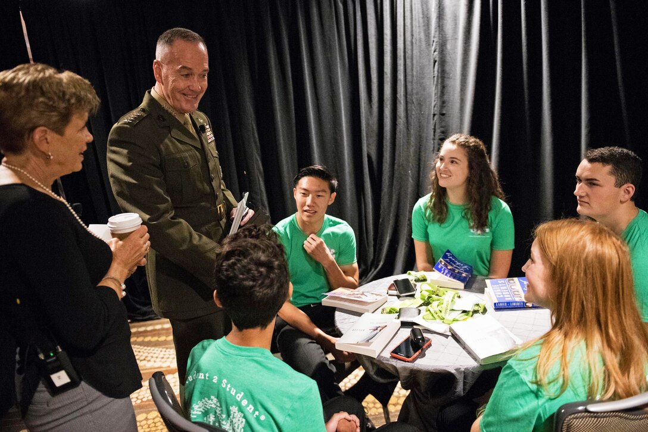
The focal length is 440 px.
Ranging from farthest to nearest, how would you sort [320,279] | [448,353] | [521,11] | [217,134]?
[217,134] → [521,11] → [320,279] → [448,353]

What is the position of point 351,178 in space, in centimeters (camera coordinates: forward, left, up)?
(424, -26, 36)

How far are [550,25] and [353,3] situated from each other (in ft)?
5.62

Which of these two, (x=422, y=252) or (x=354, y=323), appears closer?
(x=354, y=323)

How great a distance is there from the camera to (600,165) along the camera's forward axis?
2141 millimetres

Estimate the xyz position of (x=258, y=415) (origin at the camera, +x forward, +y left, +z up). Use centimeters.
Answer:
(108, 16, -48)

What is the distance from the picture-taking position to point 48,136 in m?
1.08

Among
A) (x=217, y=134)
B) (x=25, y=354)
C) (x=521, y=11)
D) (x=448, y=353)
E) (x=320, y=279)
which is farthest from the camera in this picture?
(x=217, y=134)

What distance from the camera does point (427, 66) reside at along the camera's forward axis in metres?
3.79

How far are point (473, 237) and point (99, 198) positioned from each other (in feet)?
10.5

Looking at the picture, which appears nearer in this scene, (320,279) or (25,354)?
(25,354)

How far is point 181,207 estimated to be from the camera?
1961mm

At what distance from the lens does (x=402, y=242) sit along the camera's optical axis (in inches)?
165

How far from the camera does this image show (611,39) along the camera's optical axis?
2805 mm

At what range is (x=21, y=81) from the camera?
3.43ft

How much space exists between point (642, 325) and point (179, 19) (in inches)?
151

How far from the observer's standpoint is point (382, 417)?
2.33 meters

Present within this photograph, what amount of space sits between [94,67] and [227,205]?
239 centimetres

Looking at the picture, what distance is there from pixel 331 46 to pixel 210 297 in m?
2.79

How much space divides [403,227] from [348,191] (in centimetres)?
62

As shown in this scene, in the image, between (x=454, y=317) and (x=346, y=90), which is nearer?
(x=454, y=317)

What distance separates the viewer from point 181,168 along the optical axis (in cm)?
190

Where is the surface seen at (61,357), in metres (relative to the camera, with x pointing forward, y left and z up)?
(1.08, 0.64, -0.35)
